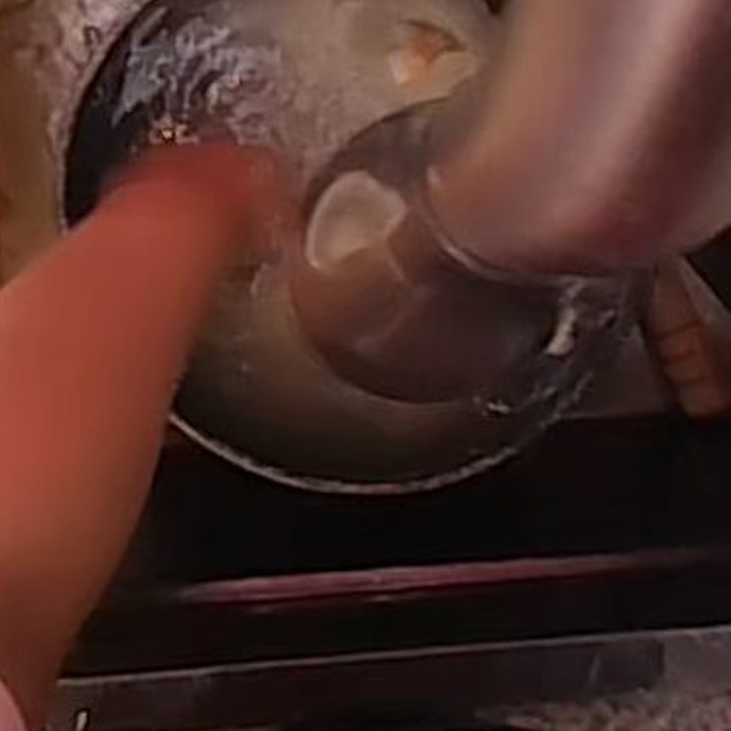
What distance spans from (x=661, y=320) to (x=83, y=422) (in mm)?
396

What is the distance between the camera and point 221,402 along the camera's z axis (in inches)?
20.88

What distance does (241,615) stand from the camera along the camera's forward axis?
28.82 inches

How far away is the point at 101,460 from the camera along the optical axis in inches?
15.21

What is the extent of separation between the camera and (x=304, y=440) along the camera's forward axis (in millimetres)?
534

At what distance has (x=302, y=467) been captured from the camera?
535 millimetres

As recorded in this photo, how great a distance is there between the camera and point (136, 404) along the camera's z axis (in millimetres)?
405

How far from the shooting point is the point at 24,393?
370 millimetres

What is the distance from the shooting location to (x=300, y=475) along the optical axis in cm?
53.7

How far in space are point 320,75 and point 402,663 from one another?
0.226 m

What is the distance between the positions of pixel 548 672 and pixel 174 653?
305 millimetres

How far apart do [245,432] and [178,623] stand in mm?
252

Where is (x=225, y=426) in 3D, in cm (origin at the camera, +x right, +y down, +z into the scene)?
(-5.6, 2.4, 53.1)

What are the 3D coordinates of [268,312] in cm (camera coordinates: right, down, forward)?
(-3.9, -2.2, 52.6)

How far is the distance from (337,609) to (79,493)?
1.247ft

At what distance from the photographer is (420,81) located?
518 mm

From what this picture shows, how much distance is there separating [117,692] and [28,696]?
0.366 feet

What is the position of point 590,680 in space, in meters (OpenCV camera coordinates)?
(0.081, 0.112, 0.493)
